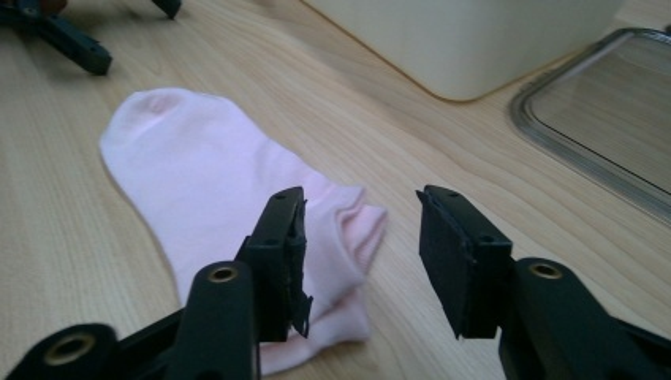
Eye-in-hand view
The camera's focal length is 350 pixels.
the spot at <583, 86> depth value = 24.9 cm
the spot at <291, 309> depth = 7.6 cm
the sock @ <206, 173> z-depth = 18.9 cm
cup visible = no
